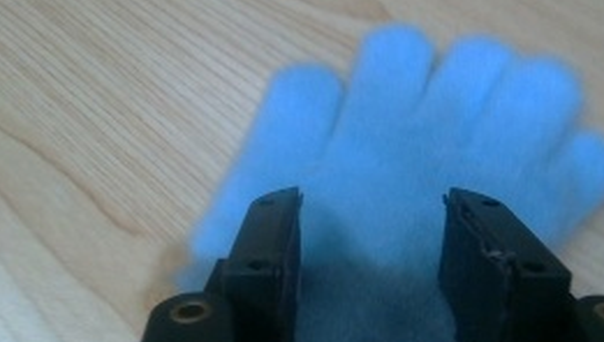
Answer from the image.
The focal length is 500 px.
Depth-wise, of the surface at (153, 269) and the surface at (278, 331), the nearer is the surface at (278, 331).
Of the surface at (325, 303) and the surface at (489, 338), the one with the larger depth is the surface at (325, 303).
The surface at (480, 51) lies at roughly 5.3 inches from the camera.
